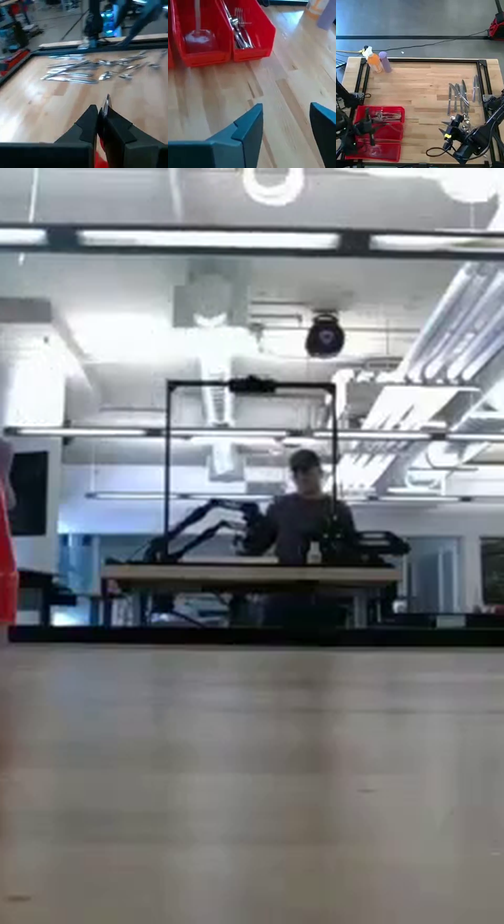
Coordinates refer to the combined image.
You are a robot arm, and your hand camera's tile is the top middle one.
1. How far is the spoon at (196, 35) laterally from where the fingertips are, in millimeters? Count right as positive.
-223
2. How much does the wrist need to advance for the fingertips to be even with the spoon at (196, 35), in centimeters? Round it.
33
